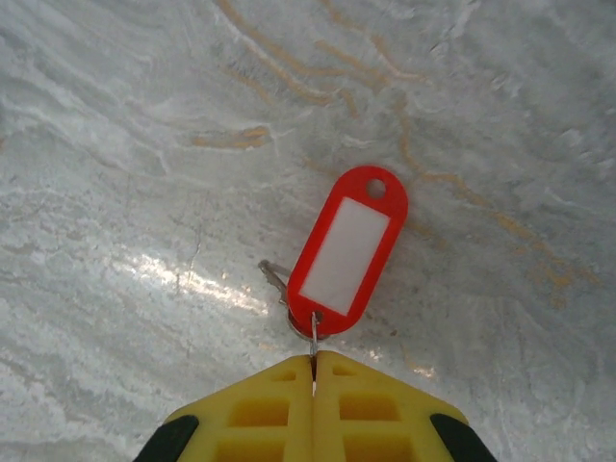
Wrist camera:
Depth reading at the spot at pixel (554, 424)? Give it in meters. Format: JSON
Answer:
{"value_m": 0.115}
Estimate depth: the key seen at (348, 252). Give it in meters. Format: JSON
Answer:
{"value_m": 0.102}
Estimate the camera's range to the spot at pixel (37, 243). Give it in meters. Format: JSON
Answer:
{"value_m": 0.125}
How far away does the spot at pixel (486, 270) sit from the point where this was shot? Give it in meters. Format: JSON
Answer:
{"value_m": 0.109}
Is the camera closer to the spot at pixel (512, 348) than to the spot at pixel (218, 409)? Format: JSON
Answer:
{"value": false}
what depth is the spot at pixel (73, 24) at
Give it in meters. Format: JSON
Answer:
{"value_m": 0.110}
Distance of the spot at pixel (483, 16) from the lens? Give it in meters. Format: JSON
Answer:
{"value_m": 0.097}
